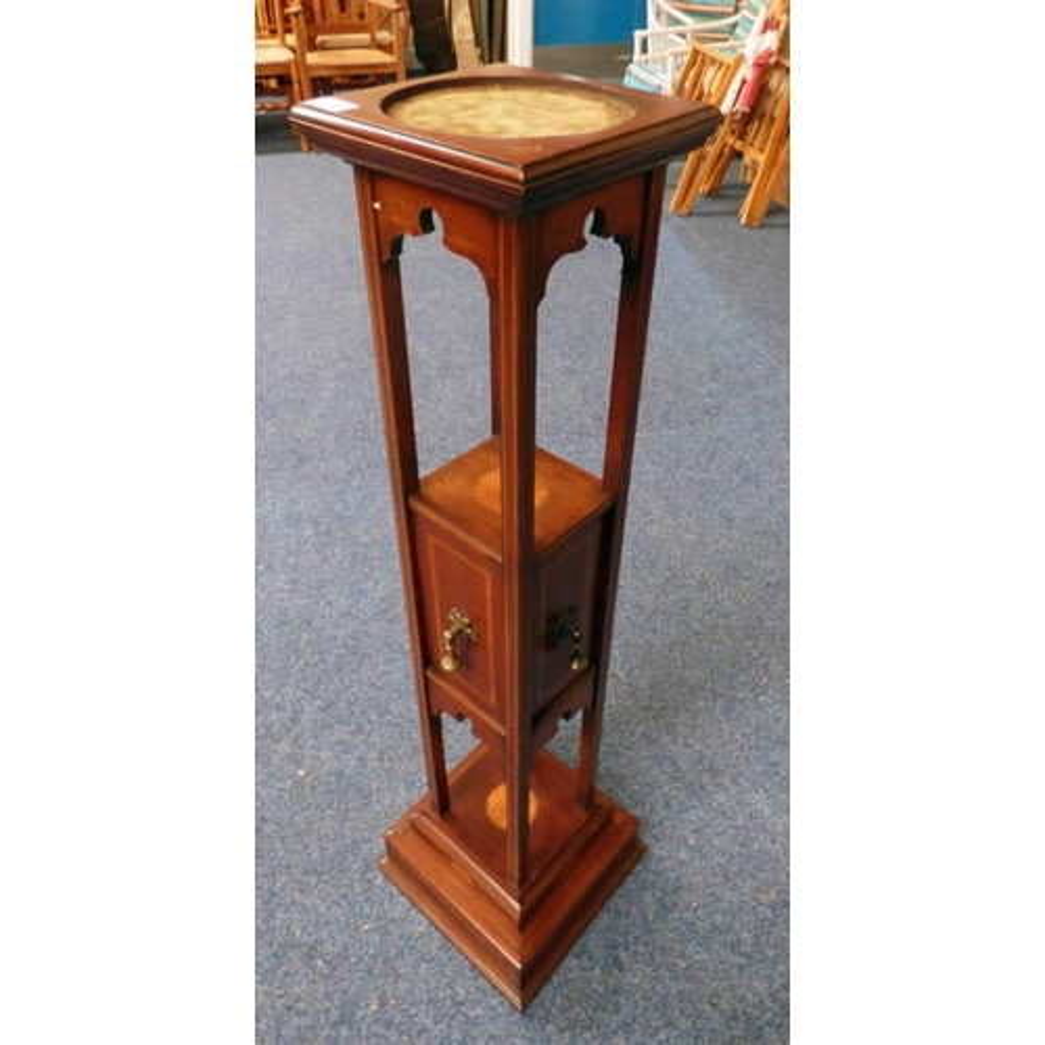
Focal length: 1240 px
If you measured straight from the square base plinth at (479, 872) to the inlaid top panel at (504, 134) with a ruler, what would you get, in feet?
3.3

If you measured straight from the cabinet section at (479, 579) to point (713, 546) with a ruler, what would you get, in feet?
3.8

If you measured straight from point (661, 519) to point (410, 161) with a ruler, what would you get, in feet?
4.9

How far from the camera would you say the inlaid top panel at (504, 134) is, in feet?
4.1

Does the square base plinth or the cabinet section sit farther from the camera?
square base plinth

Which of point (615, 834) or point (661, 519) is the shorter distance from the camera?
point (615, 834)

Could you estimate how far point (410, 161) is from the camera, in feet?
3.9

